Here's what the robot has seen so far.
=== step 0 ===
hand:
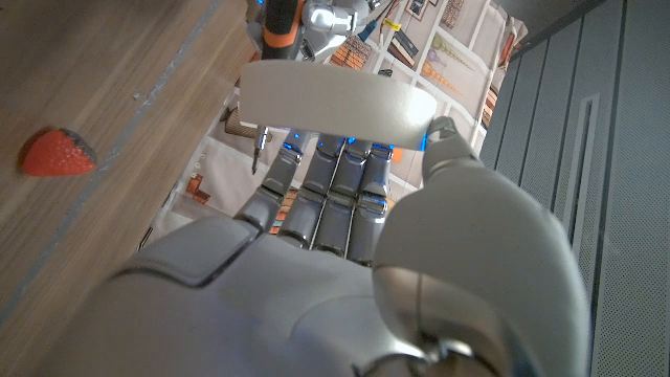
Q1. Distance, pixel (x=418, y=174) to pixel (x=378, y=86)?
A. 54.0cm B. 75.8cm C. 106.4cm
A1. B

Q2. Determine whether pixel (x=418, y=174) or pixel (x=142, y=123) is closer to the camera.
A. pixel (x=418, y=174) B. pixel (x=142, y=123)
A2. B

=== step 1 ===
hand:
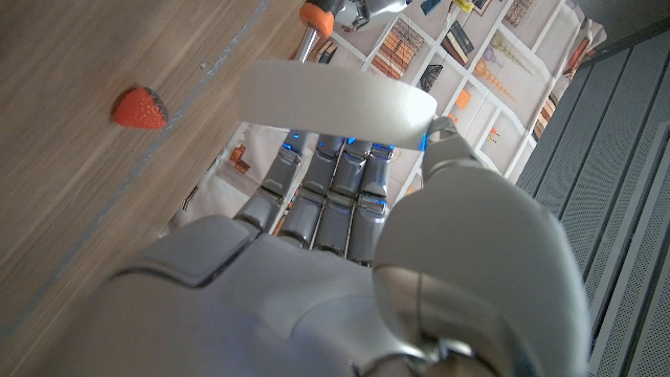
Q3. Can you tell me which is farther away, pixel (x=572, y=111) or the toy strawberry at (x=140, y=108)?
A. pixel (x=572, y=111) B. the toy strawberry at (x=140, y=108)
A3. A

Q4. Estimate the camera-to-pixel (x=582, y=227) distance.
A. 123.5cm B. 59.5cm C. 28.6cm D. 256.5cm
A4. A

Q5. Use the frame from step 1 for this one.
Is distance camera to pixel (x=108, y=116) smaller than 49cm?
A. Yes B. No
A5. A

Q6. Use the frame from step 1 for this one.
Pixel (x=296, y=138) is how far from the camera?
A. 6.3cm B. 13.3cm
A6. B

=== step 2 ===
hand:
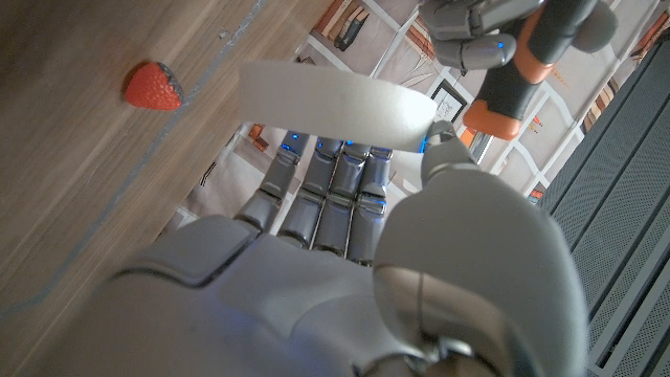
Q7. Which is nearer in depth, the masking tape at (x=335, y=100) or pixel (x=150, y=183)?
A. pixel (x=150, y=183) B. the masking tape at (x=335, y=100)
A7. B

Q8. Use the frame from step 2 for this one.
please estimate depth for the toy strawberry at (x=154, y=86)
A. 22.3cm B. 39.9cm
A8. A

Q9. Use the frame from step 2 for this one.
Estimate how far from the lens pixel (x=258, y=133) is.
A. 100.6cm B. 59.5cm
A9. B

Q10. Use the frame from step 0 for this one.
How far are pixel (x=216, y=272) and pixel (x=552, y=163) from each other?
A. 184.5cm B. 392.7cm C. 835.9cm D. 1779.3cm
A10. A

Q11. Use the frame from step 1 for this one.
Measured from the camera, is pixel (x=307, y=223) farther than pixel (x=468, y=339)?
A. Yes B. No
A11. A

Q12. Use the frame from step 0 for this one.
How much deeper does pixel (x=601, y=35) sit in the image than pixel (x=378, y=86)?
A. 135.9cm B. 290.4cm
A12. A

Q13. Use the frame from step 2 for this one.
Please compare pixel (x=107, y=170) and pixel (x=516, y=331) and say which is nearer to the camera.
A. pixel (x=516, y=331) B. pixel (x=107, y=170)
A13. A

